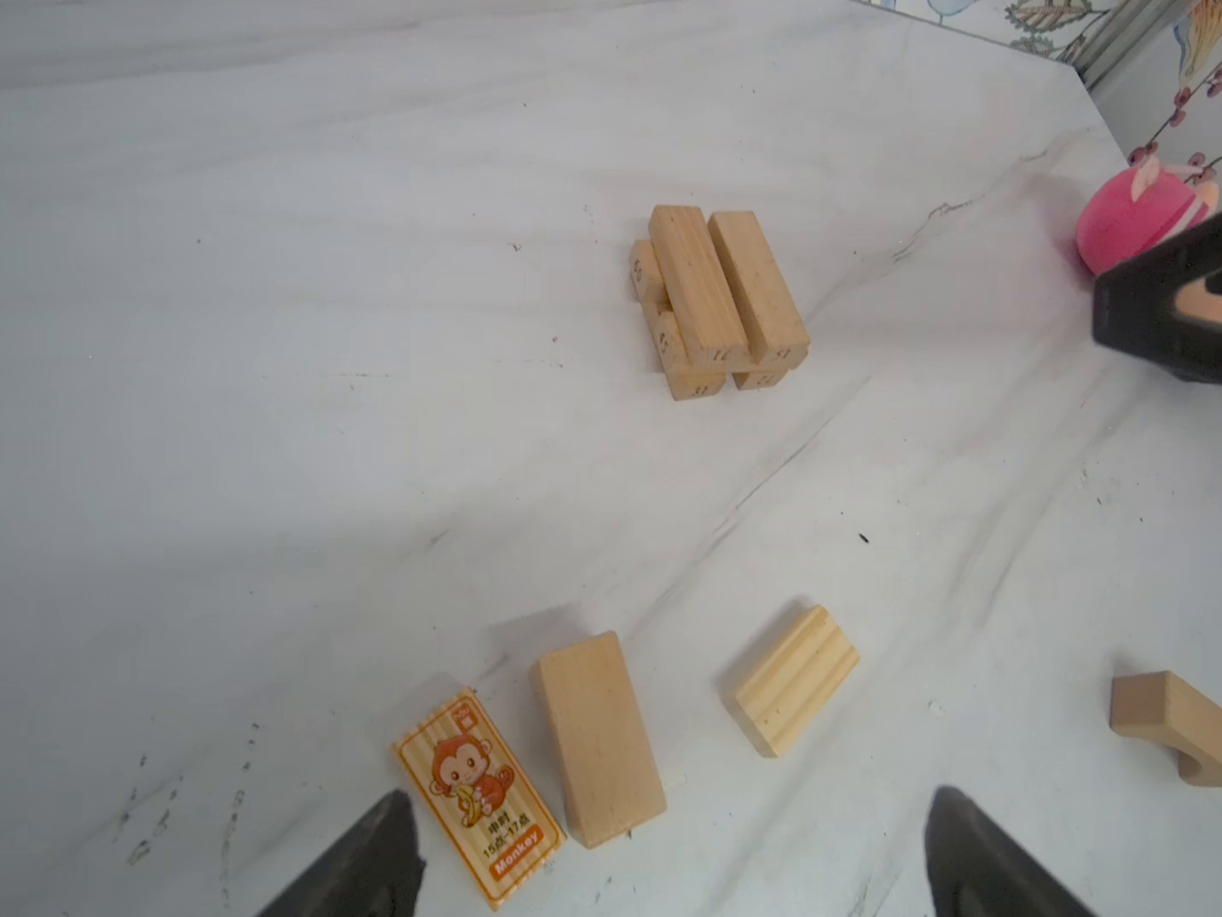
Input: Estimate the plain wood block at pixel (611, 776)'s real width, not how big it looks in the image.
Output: 2.9 centimetres
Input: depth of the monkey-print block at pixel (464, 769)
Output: 19.2 centimetres
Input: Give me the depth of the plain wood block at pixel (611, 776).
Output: 19.3 centimetres
